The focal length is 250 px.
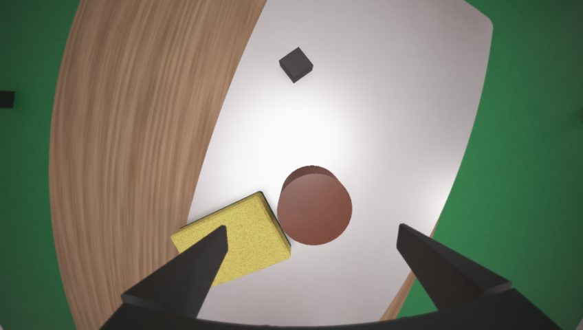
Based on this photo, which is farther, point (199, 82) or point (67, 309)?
point (67, 309)

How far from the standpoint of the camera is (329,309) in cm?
26.5

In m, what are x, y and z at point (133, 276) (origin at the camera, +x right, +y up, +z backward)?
(-0.209, -0.147, -0.267)

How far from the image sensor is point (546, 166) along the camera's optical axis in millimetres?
1026

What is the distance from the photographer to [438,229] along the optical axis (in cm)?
108.6

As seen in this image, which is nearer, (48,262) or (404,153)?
(404,153)

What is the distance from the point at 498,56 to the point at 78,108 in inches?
65.07

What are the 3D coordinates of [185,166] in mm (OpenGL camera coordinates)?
(-109, -2, -245)

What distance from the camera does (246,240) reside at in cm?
22.7

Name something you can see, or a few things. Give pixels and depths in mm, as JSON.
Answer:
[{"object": "cylinder", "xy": [313, 205], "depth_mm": 197}, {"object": "cube", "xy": [295, 64], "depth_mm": 208}, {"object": "sponge", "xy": [245, 236], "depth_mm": 226}]

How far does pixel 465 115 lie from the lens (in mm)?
231

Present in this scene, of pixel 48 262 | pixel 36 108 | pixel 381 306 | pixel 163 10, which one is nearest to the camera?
pixel 163 10

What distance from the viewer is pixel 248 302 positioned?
0.265 metres

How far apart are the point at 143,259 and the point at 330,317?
0.242 m

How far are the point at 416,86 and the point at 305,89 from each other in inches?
4.53

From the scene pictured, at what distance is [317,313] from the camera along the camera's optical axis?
0.266m

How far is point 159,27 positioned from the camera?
0.737ft

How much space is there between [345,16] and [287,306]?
32.5 centimetres
